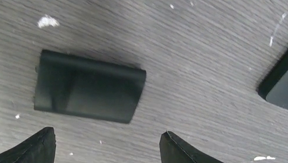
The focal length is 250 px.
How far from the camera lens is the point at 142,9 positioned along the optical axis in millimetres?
142

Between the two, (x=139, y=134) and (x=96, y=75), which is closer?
(x=96, y=75)

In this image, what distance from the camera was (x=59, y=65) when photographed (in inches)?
5.38

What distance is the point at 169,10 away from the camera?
0.483 feet

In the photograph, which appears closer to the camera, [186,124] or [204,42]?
[204,42]

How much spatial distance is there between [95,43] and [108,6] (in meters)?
0.021

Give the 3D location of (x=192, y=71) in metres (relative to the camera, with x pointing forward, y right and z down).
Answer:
(0.173, 0.031, -0.006)

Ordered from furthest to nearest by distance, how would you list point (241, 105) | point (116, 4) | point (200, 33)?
point (241, 105) > point (200, 33) > point (116, 4)

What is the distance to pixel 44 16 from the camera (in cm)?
12.7

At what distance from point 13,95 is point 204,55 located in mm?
121

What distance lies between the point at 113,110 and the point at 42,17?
0.069 m

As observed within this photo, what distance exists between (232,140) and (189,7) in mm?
129

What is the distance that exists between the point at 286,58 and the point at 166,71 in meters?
0.086

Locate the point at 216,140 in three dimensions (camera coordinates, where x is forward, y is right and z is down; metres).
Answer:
(0.217, 0.060, 0.050)

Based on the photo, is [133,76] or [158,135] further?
[158,135]

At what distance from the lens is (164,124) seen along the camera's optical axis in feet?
0.622

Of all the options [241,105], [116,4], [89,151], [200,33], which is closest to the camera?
[116,4]

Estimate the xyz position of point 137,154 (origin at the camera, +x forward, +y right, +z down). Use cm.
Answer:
(19.7, -0.5, 5.7)

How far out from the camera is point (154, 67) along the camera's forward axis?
0.162 metres

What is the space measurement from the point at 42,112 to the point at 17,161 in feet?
0.239

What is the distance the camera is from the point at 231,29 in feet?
0.547

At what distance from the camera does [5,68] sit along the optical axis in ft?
0.434

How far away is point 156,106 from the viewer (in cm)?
17.9
